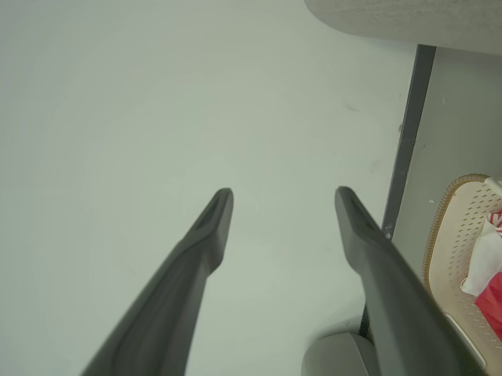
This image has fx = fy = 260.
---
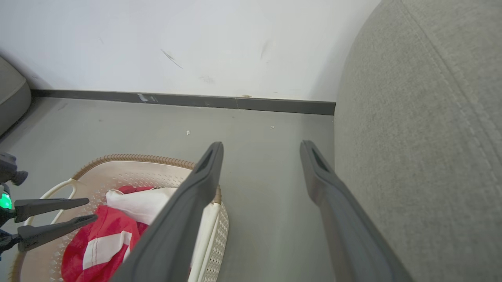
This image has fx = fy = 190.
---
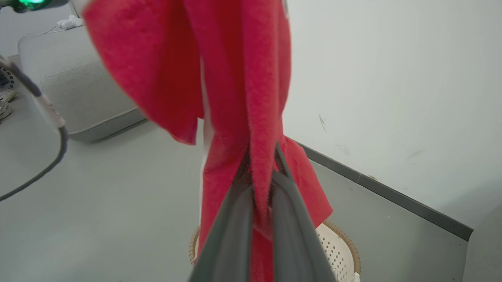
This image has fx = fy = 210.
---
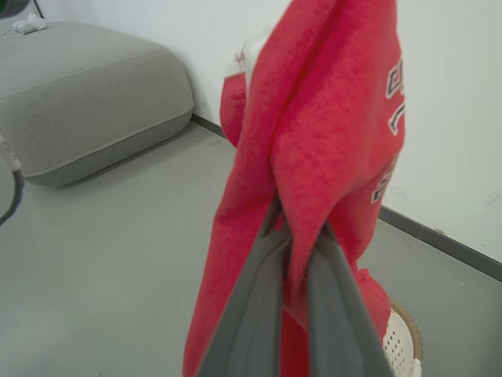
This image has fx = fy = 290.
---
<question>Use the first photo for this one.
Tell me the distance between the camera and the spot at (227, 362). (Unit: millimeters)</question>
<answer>1118</answer>
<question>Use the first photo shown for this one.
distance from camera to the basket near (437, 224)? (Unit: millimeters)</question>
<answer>395</answer>
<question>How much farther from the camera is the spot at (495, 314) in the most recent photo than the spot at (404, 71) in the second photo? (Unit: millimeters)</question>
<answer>246</answer>
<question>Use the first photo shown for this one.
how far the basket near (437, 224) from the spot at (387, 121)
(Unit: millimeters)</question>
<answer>289</answer>
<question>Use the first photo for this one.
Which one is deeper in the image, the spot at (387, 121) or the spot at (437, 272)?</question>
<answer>spot at (387, 121)</answer>
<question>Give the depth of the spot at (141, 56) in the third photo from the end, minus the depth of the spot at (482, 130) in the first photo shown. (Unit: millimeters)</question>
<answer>83</answer>
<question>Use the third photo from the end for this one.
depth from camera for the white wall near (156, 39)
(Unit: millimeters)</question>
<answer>458</answer>
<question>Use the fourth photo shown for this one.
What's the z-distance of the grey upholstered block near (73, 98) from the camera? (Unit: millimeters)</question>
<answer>606</answer>
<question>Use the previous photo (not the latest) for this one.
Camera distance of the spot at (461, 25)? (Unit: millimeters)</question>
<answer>332</answer>
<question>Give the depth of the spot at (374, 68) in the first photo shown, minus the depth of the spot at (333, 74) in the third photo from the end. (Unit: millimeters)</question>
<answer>98</answer>
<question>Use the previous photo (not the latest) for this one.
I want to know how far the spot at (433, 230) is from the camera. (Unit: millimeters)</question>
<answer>560</answer>
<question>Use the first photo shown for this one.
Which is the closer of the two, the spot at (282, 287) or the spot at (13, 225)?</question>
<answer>spot at (13, 225)</answer>
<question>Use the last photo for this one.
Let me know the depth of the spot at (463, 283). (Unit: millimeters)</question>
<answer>428</answer>
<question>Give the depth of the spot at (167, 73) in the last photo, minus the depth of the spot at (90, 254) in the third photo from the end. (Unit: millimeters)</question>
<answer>401</answer>
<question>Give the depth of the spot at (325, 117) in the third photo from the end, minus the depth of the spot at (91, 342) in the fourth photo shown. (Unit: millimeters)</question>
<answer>101</answer>
